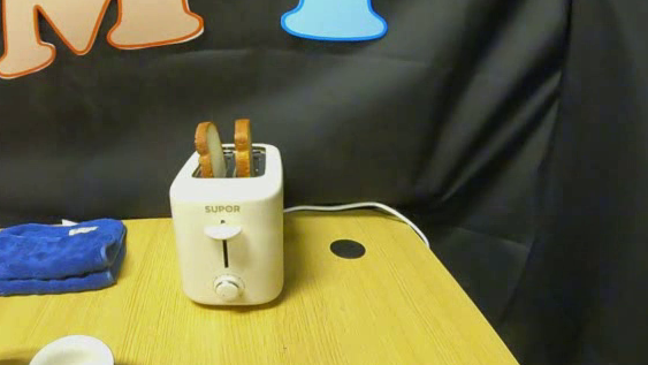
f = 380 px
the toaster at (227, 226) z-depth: 38 centimeters
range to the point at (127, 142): 60 centimeters
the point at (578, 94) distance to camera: 58 centimeters
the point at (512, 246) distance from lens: 69 centimeters
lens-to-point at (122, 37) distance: 51 centimeters
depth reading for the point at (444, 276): 52 centimeters
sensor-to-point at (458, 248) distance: 72 centimeters
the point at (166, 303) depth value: 42 centimeters
